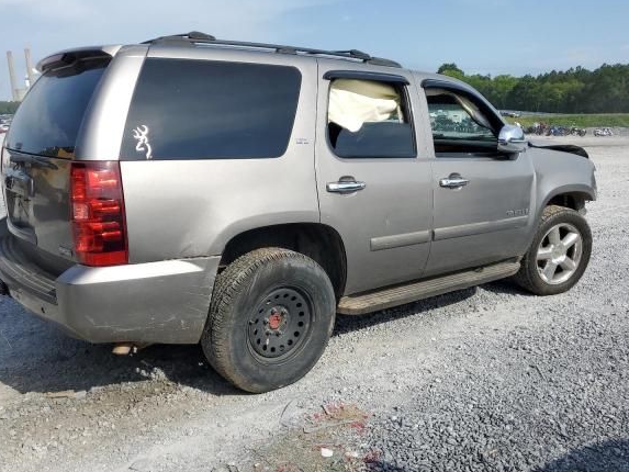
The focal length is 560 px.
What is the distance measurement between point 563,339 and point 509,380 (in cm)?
91

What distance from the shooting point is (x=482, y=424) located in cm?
310

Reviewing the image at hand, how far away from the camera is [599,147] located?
2757 cm

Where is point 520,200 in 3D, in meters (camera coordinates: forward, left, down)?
(4.65, -1.72, -0.30)

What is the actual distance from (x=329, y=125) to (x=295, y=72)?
0.39 meters

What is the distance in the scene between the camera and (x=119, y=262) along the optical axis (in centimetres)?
287

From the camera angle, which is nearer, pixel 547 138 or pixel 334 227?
pixel 334 227

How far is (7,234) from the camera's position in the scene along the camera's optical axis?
3920 millimetres

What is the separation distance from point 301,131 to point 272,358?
4.67 ft

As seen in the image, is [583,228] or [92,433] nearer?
[92,433]

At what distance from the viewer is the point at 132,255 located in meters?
2.89

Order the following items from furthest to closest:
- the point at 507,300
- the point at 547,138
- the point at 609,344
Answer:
1. the point at 547,138
2. the point at 507,300
3. the point at 609,344

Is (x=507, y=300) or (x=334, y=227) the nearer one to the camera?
(x=334, y=227)

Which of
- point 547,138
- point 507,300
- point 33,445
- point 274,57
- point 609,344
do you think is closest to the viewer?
point 33,445

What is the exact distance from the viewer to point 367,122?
3850 mm

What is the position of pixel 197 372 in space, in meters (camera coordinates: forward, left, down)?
(3.76, 0.78, 0.91)

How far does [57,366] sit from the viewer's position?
3819mm

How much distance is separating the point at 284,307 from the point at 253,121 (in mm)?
1163

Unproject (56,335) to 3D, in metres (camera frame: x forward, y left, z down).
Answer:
(4.29, 1.96, 0.76)

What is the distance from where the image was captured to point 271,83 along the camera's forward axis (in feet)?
11.2

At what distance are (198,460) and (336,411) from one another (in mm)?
843

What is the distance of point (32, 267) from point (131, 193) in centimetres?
103

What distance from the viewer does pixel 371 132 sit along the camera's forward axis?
3848 mm
